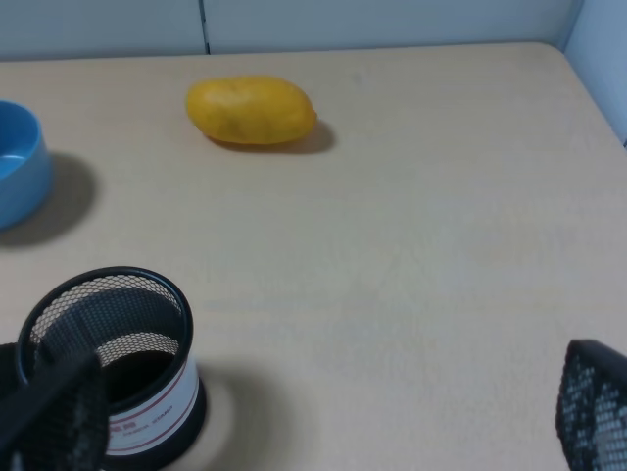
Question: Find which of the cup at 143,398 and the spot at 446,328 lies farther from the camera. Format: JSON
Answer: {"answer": "spot at 446,328"}

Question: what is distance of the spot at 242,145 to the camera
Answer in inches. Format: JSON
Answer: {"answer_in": 22.4}

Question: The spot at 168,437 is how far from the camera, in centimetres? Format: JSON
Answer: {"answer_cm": 34.4}

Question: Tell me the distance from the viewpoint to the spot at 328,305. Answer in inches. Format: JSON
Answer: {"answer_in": 17.7}

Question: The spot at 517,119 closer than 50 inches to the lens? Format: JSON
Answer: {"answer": true}

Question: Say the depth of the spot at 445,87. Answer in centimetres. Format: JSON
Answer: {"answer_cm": 63.5}

